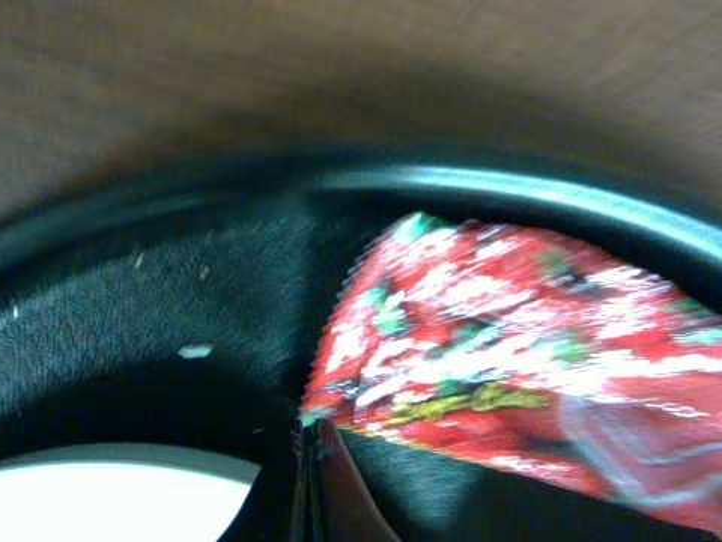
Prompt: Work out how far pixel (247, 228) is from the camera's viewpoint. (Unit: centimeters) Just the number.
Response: 10.7

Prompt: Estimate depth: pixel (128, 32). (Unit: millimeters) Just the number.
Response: 99

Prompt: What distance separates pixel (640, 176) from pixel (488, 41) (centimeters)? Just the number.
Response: 4.8

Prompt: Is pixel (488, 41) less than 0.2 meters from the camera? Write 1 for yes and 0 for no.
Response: 1

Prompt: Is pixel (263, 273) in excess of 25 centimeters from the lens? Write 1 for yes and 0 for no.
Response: 0

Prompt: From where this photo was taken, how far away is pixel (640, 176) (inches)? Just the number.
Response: 4.7

